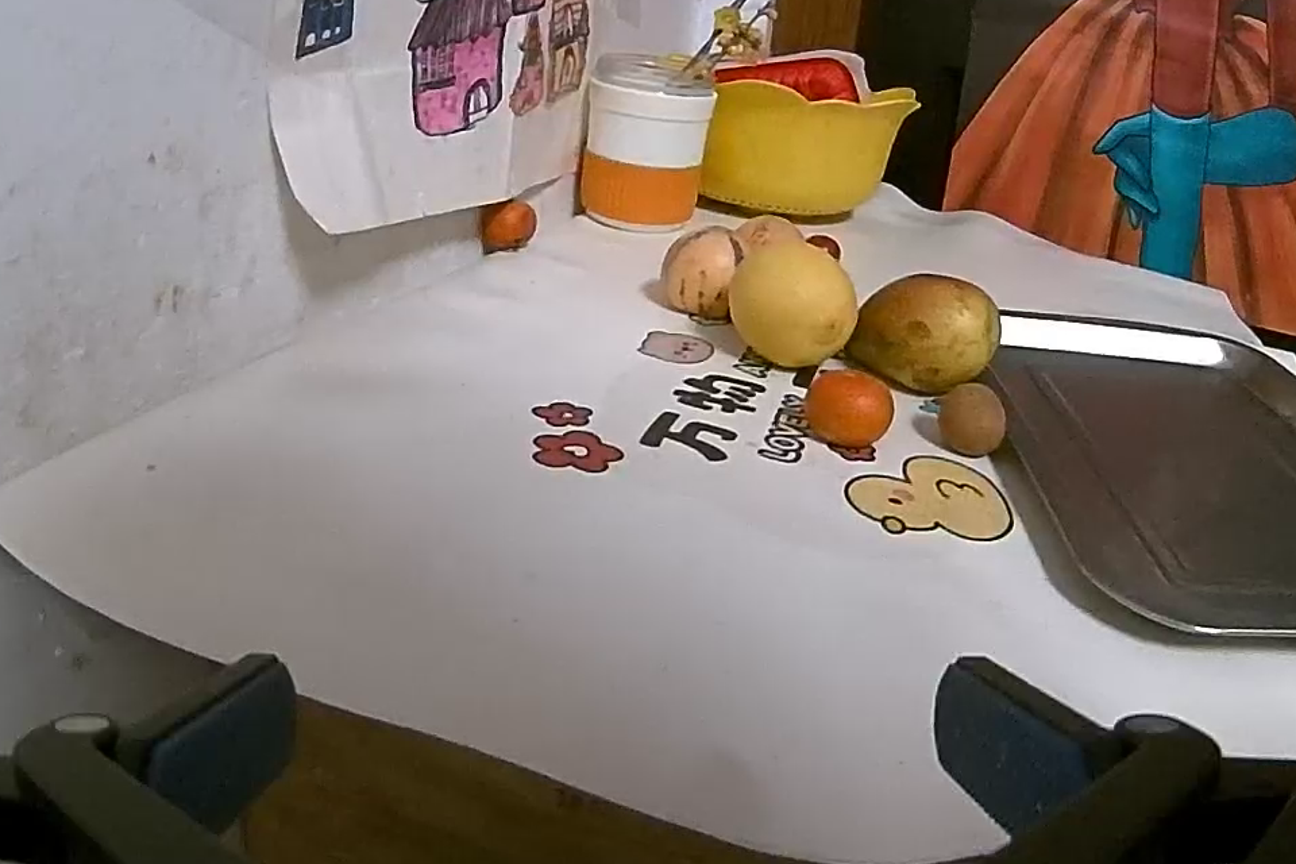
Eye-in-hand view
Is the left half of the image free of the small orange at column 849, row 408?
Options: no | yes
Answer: yes
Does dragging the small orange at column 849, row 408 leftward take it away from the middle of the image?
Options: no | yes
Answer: no
